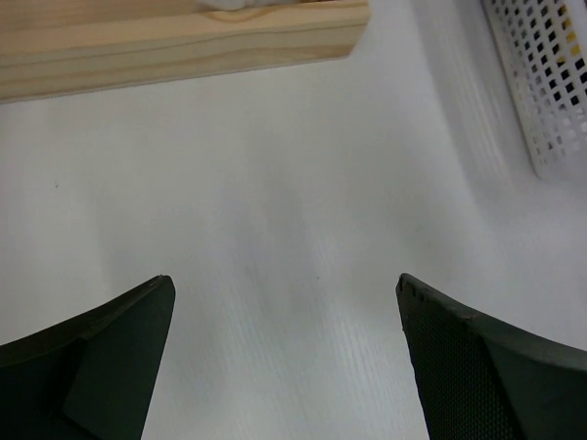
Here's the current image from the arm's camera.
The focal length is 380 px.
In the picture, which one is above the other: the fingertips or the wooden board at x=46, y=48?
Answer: the wooden board at x=46, y=48
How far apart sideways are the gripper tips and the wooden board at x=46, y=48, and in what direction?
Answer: 148 mm to the left
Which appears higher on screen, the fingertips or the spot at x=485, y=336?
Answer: the fingertips
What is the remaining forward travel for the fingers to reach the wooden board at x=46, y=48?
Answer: 159 mm
